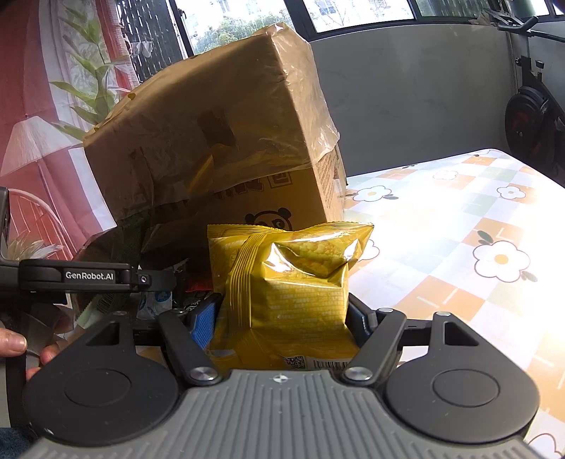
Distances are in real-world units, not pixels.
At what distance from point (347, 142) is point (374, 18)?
85.1 centimetres

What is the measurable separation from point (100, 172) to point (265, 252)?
28.9 centimetres

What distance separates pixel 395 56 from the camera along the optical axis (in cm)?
110.8

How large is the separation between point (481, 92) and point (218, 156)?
1.72 meters

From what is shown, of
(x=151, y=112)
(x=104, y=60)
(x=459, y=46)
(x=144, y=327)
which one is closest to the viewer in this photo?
(x=144, y=327)

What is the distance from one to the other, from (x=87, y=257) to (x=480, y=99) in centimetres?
187.2

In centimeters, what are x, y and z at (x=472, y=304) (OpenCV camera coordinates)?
(13.4, 5.0, 14.3)

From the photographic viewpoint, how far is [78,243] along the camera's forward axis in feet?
1.75

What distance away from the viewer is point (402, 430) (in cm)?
3.6

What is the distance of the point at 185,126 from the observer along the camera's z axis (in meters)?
0.21

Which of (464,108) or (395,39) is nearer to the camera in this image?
(395,39)

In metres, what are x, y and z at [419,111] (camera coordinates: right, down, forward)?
(0.795, -0.694, 1.234)

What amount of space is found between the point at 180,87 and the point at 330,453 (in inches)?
9.69

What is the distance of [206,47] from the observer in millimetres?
1326

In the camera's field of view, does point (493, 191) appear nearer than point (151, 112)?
No

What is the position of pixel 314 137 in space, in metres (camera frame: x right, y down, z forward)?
(0.030, -0.084, 0.219)

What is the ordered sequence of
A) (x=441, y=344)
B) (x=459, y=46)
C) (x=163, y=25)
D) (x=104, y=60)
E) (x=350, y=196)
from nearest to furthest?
(x=441, y=344) < (x=350, y=196) < (x=104, y=60) < (x=459, y=46) < (x=163, y=25)

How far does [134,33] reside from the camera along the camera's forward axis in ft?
4.29

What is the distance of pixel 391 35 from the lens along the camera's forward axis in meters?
1.05

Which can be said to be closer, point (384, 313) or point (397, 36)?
point (384, 313)

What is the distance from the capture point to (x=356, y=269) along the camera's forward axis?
0.23 meters

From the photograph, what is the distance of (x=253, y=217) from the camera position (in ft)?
0.80

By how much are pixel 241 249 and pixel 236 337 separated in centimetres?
4.3
